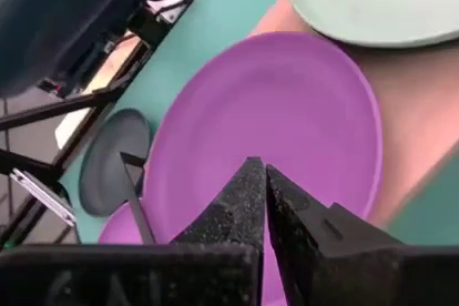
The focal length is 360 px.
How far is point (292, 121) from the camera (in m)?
0.245
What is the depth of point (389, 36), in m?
0.223
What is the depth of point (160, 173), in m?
0.295
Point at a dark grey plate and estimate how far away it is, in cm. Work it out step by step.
Pixel: (124, 132)
Edges: (101, 216), (127, 109)
Size in the image = sqrt((127 - 101)^2 + (216 - 109)^2) = 110 px
True size: about 18.5 cm
Depth = focal length * true size / size in the image = 360 * 18.5 / 110 = 60.5 cm
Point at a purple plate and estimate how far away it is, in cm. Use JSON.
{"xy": [277, 104], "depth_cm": 26.0}
